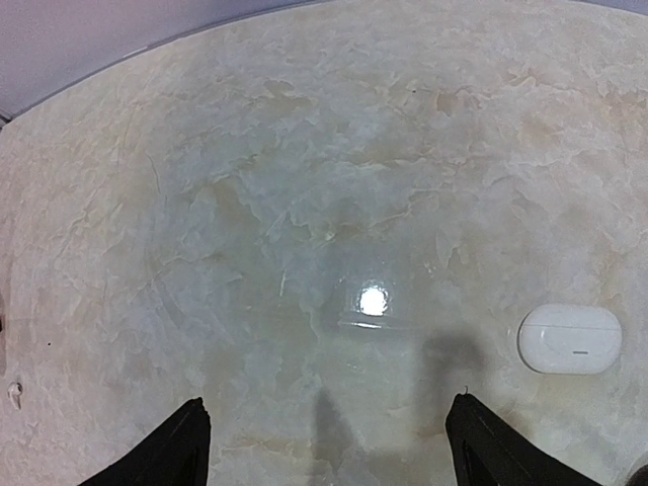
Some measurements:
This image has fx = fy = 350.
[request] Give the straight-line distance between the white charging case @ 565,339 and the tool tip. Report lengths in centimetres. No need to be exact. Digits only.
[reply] 14
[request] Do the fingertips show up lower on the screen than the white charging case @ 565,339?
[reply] yes
